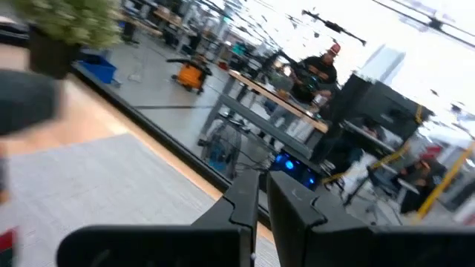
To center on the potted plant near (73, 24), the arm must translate left.
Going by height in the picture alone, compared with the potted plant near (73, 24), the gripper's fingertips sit lower.
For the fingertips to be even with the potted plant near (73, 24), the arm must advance 13 in.
